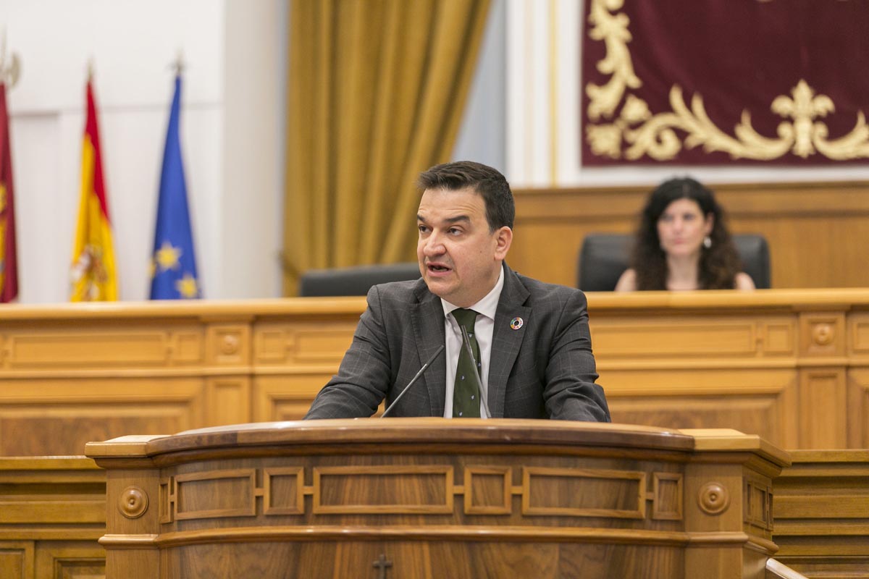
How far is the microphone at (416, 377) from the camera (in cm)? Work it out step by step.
Edge pixels: (444, 345), (381, 418)
Physical size across the view ~ 19.4 cm
Size in pixels = sqrt((444 - 381)**2 + (418 - 345)**2) = 96 px
Focal length ~ 2310 px
Depth = focal length * physical size / size in pixels = 2310 * 19.4 / 96 = 466.8 cm
